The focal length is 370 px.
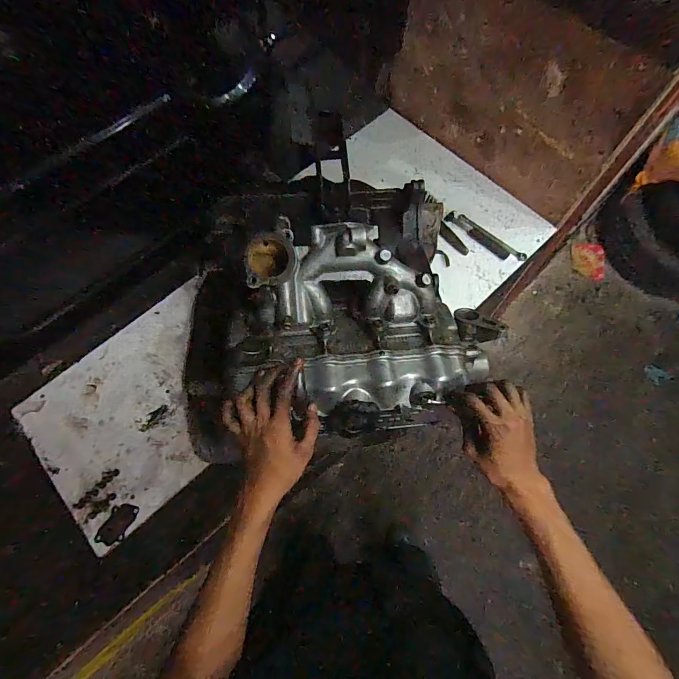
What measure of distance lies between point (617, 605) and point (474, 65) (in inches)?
36.96

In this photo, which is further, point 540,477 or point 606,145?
point 606,145

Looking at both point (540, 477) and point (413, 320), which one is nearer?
point (540, 477)

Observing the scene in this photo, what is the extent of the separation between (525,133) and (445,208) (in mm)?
214

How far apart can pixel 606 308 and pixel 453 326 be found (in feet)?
4.295

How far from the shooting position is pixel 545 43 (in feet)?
2.204

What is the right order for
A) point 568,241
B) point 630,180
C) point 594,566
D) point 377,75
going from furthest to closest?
point 568,241
point 630,180
point 377,75
point 594,566

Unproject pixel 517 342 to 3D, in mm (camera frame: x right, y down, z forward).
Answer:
(686, 11, 1437)

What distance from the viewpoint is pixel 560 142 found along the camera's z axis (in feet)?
2.436

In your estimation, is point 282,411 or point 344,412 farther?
point 344,412

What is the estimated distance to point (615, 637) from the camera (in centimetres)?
34.4

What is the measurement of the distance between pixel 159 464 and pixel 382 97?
38.78 inches

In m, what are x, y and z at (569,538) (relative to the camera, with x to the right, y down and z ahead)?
(0.244, 0.211, 0.395)

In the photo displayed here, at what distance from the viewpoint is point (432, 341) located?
1.638 feet

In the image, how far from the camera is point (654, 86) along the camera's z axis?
1.893 ft

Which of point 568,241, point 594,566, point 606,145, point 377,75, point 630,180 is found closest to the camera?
point 594,566

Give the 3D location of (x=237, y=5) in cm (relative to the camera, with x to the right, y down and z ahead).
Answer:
(-17.1, -55.9, 62.2)

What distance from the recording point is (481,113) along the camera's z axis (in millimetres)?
841

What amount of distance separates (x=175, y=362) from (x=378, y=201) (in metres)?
0.516

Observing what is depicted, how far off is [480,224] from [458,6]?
16.75 inches

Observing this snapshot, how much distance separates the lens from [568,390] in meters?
1.340

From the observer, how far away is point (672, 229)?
1322 mm

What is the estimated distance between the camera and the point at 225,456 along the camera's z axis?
68.2 centimetres
